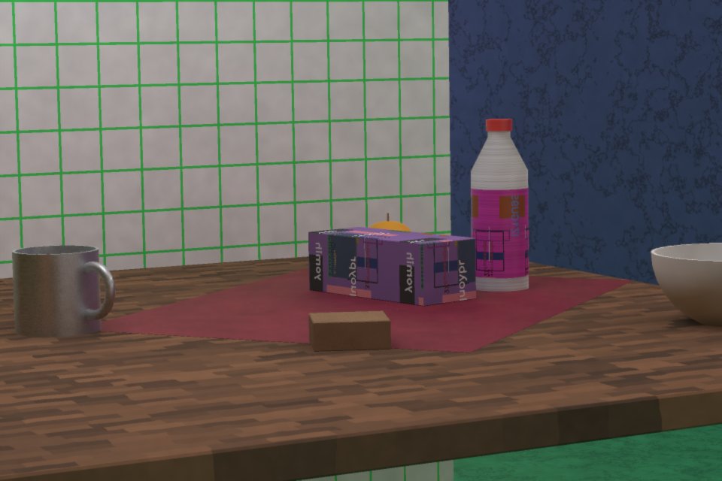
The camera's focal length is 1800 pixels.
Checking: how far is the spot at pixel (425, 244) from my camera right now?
195 centimeters
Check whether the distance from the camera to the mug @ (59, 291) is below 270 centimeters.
yes
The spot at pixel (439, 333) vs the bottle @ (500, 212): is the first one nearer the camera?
yes
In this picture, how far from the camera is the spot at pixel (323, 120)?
245 centimeters
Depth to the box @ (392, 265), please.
199 centimeters
